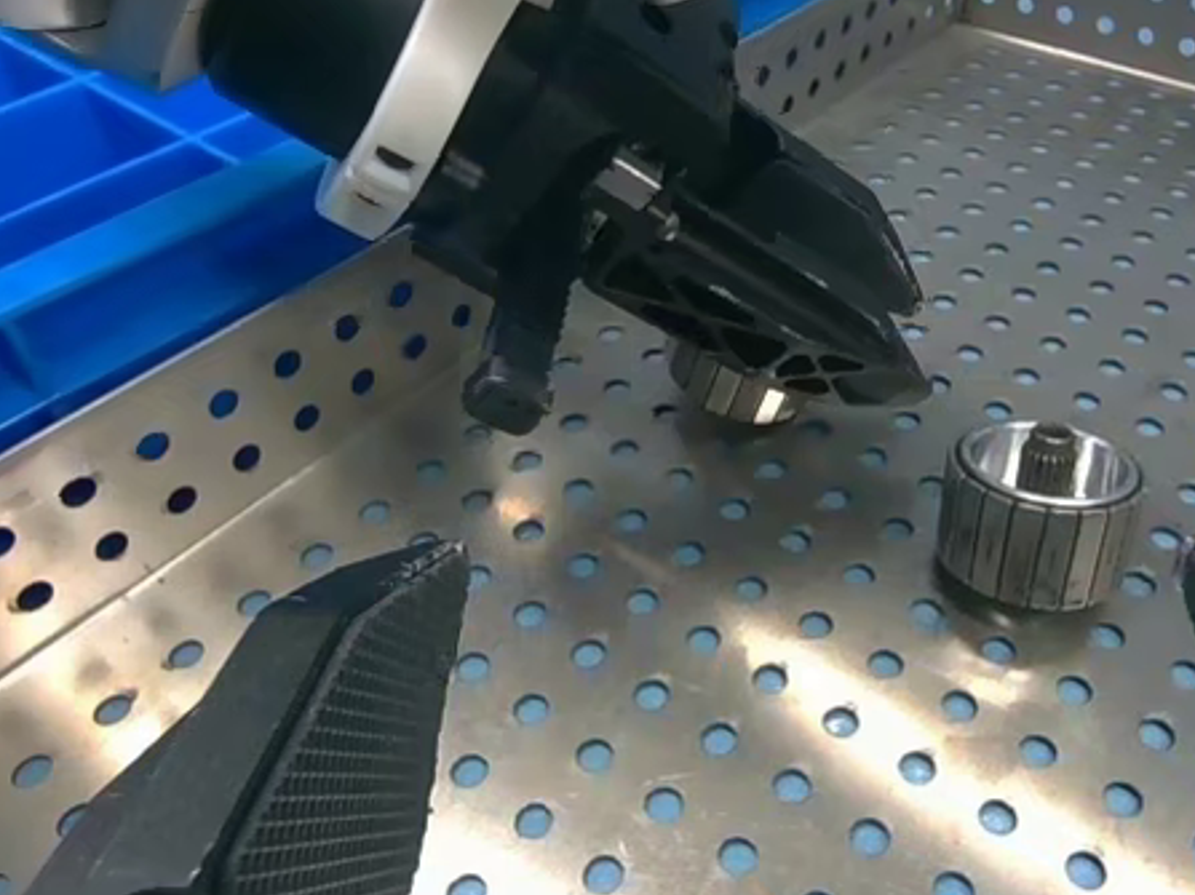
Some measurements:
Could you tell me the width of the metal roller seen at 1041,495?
0.035 metres.
